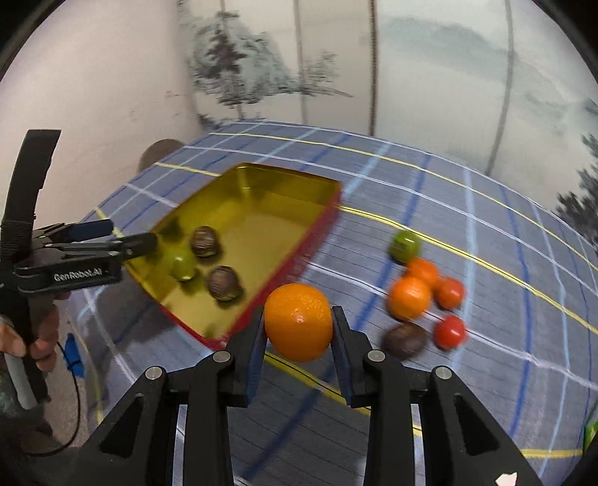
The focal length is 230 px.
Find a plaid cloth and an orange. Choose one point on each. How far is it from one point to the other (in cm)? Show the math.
Plaid cloth: pixel (486, 239), depth ~ 25.6 cm
Orange: pixel (298, 322), depth ~ 9.5 cm
Difference in the image plane ~ 28.6 cm
Depth difference = 25.6 - 9.5 = 16.1 cm
Total distance = sqrt(difference in the image plane**2 + depth difference**2) = sqrt(28.6**2 + 16.1**2) = 32.8 cm
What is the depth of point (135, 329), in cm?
20.3
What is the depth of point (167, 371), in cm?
17.4
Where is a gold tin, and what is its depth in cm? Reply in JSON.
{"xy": [321, 224], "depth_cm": 23.9}
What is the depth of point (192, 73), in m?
1.197
